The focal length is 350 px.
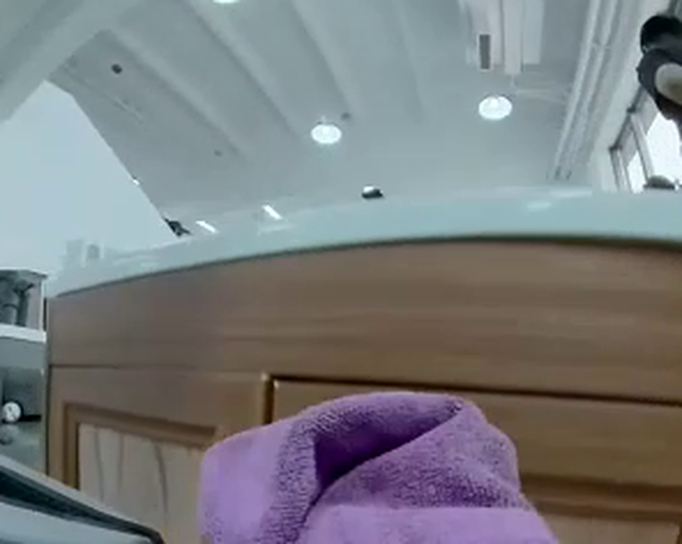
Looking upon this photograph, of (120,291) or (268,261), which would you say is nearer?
(268,261)

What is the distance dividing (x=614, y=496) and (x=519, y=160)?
7.007 meters

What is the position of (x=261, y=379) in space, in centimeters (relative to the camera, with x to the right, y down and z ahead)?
(-4.6, 6.0, 19.1)

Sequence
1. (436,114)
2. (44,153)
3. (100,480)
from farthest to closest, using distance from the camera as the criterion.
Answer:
(436,114), (44,153), (100,480)

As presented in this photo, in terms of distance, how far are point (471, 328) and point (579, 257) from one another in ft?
0.211

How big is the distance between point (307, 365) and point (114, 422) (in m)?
0.185

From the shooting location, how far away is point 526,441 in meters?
0.138

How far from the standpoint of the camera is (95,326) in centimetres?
26.5

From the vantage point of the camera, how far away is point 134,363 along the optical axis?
234 millimetres

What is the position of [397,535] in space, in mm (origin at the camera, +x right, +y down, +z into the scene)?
(14, 55, 60)

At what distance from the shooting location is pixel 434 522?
63 mm

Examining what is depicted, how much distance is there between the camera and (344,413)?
0.307 ft

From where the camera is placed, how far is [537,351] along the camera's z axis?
0.152 metres

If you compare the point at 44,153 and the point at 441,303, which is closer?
the point at 441,303

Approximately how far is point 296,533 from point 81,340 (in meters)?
0.303

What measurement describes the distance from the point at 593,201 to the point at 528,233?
0.038m

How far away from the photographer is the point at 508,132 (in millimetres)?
5737

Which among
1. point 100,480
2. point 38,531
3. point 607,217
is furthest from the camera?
point 100,480

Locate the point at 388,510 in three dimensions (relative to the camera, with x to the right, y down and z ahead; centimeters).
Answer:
(1.3, 5.8, 7.3)

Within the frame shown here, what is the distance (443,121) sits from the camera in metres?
5.777

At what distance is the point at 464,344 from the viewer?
16.4cm

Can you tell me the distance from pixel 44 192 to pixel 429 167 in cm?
570.2
